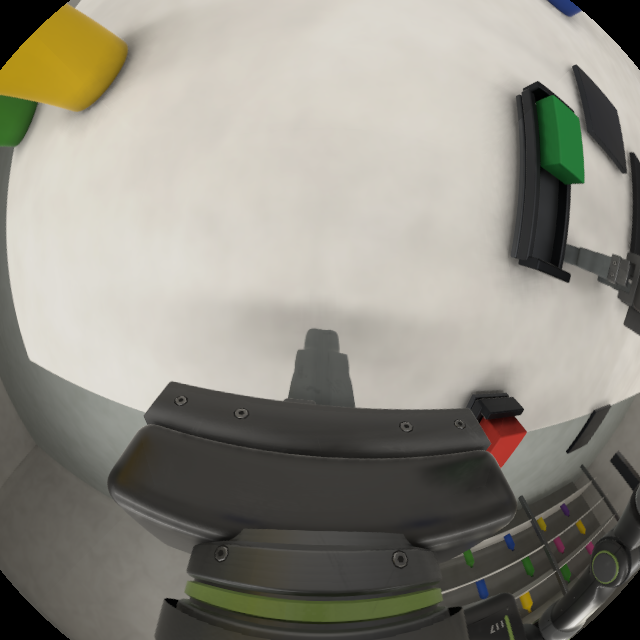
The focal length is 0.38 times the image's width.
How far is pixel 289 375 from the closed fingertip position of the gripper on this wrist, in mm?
75

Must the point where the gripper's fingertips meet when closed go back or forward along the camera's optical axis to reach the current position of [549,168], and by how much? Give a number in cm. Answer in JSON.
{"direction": "back", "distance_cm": 4.8}

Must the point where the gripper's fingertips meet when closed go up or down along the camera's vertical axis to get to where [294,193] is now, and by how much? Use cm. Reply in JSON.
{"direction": "up", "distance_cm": 11.0}

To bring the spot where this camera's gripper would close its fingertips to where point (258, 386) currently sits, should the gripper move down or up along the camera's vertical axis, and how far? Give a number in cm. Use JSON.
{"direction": "down", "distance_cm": 5.0}

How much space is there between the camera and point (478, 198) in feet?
0.53

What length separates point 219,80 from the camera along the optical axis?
0.12m

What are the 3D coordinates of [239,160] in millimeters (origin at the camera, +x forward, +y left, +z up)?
(156, 63, 124)

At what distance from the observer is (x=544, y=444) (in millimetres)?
1606

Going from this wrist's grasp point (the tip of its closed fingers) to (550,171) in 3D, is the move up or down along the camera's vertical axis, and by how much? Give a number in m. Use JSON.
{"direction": "up", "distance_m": 0.148}

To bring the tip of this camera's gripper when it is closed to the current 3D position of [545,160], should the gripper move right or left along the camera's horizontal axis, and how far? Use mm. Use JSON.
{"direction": "right", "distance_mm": 194}

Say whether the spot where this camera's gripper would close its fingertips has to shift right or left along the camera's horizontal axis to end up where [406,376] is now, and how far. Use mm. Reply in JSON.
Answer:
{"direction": "right", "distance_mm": 83}

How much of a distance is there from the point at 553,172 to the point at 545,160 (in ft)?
0.05

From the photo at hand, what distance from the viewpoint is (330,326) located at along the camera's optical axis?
20.4 centimetres

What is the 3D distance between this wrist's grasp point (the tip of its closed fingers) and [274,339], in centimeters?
6.1

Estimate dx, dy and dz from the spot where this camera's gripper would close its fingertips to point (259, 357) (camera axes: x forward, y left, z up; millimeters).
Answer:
(52, 56, -19)

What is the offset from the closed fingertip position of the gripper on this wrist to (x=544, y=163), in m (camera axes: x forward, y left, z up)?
(-0.048, -0.193, 0.150)

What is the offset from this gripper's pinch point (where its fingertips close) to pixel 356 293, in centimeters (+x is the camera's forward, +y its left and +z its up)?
(3.1, -2.8, 3.6)

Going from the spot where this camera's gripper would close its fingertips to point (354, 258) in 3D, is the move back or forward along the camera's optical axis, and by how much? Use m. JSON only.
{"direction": "forward", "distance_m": 0.021}
